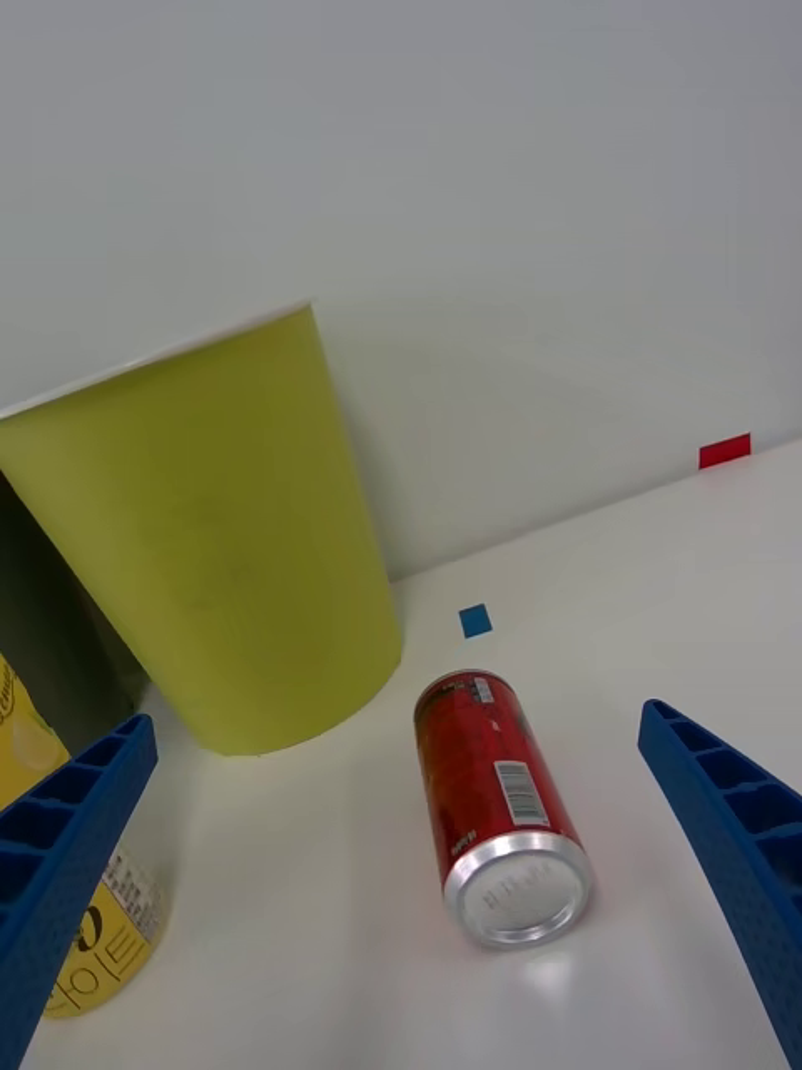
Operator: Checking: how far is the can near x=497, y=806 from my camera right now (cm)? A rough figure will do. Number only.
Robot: 23
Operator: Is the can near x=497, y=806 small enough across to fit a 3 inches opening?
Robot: yes
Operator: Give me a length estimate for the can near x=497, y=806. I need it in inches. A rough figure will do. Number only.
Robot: 4
